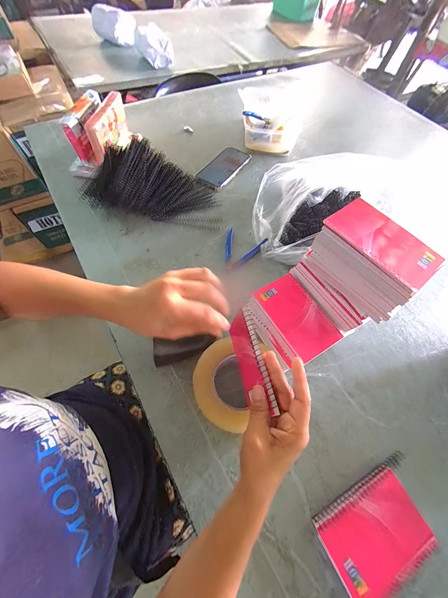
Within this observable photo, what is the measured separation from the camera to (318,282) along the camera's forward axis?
36.7cm

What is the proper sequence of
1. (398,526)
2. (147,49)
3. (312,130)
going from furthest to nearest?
1. (147,49)
2. (312,130)
3. (398,526)

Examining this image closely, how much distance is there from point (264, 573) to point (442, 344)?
0.461 meters

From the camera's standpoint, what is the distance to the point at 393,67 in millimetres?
1773

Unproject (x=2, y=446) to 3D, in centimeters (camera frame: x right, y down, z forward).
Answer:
(-19.1, 12.7, 20.0)

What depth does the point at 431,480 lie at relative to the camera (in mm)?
329

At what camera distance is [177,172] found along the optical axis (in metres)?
0.578

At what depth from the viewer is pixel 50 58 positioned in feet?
4.217

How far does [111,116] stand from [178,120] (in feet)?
0.824

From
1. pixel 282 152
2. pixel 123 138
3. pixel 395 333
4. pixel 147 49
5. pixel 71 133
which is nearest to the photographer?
pixel 395 333

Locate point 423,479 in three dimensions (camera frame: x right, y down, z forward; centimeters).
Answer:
(28.2, 25.5, 32.9)

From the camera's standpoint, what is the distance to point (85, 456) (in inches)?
11.21

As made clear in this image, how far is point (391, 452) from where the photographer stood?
1.118ft

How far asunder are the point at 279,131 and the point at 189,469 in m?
0.795

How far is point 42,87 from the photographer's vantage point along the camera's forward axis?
3.471 feet

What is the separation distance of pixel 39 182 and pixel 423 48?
244.4 cm

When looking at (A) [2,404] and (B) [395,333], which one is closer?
(A) [2,404]

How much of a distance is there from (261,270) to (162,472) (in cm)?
43.7

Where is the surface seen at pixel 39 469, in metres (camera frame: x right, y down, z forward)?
(-0.170, 0.157, 0.215)

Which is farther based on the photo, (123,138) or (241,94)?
(241,94)

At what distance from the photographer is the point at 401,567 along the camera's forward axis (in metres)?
0.277

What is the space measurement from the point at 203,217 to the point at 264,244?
0.521 feet

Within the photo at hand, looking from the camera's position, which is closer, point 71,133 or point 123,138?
point 71,133
